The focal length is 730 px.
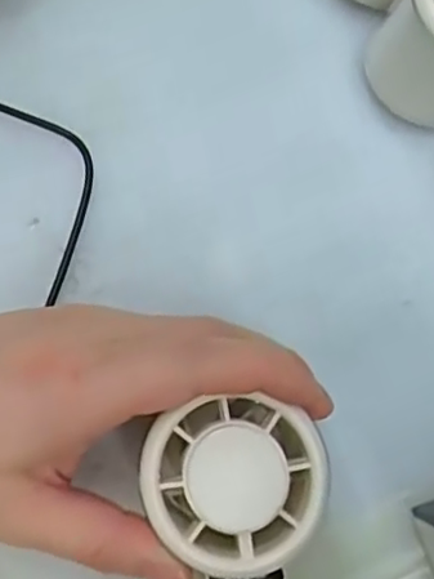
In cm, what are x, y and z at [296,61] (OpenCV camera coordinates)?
(3.7, -10.6, 33.6)

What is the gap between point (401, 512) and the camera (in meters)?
0.29

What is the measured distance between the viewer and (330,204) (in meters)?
0.31

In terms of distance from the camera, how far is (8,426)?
21.8 cm

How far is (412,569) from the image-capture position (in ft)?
0.93

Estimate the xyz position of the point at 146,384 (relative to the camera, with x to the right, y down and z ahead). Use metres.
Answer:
(-0.021, 0.027, 0.218)

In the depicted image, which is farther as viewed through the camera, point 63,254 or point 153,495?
point 63,254

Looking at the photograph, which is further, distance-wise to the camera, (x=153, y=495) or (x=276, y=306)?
(x=276, y=306)

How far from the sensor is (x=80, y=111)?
31.2 cm

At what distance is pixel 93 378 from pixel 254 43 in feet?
0.63

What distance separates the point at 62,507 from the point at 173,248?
0.12 metres

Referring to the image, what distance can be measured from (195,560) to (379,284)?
0.436ft

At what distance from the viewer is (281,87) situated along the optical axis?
331 mm

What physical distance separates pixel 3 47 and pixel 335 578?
0.26m

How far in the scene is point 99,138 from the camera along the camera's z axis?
0.31 metres

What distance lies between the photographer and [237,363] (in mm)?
222

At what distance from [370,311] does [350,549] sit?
0.09 m

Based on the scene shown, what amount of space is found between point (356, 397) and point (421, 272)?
0.06 meters

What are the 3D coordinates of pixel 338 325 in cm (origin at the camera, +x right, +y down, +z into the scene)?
(4.8, 1.4, 30.3)

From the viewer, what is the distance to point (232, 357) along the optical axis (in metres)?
0.22

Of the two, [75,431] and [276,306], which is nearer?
[75,431]
